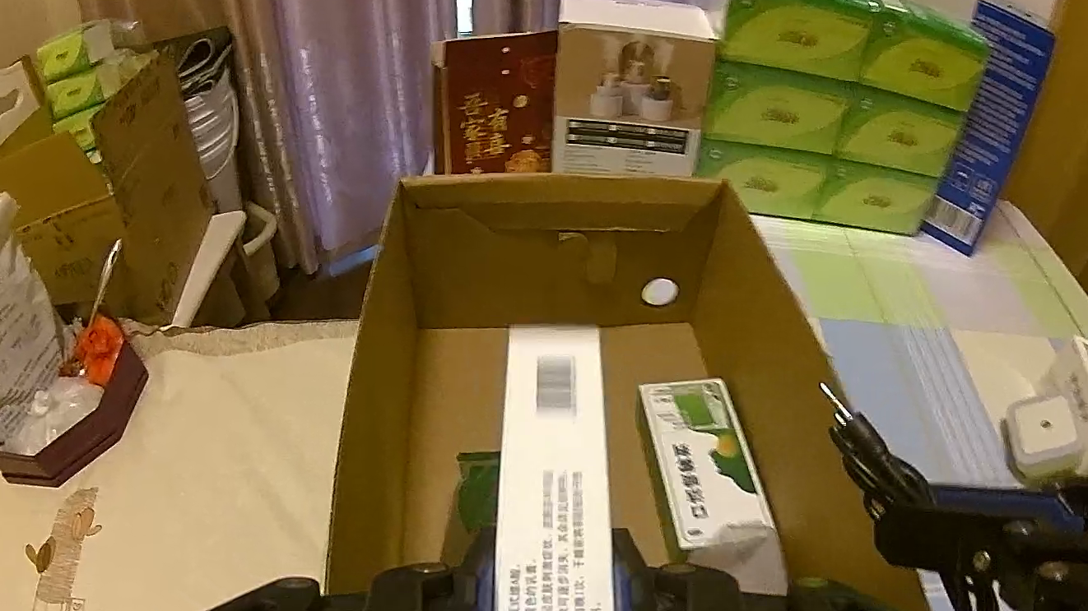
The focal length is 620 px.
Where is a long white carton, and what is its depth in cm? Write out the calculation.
Location: (555, 494)
Opposite edges: (498, 517), (610, 517)
Size in the image = 610 − 498 = 112 px
Physical size ≈ 2.4 cm
Depth = focal length × physical size ÷ size in the image = 620 × 2.4 ÷ 112 = 13.3 cm
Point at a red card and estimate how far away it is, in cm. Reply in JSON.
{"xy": [495, 108], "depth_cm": 48.4}
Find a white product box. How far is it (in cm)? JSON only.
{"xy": [627, 91], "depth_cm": 47.9}
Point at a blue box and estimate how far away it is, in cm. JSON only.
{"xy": [997, 124], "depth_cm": 46.1}
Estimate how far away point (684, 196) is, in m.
0.373
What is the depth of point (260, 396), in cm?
75.2
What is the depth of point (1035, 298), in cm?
53.5
